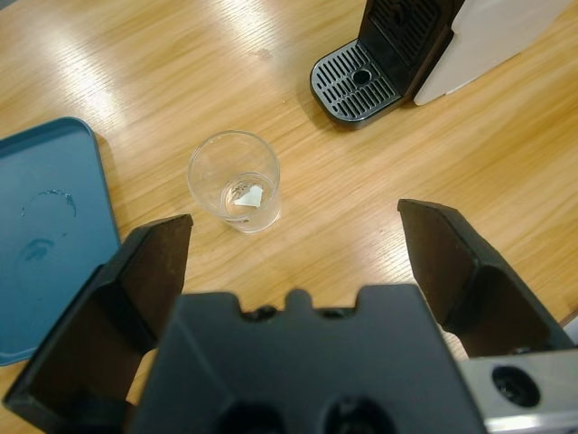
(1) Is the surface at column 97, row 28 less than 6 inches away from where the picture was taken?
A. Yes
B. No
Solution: B. No
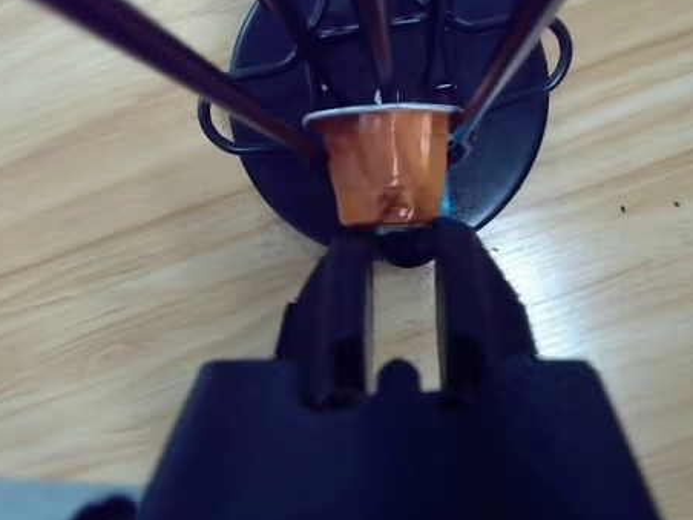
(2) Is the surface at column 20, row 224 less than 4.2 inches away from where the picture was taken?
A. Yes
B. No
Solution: B. No
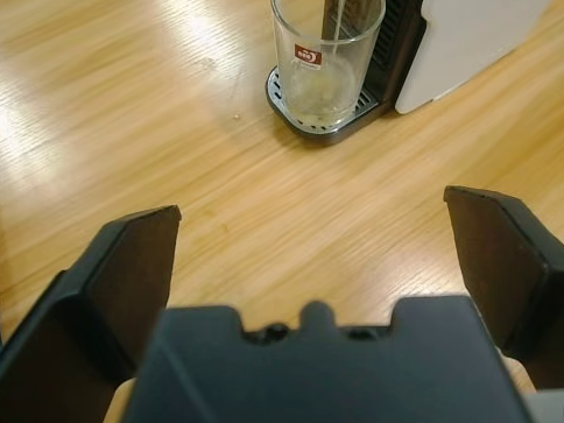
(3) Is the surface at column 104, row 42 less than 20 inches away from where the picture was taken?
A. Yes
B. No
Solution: A. Yes
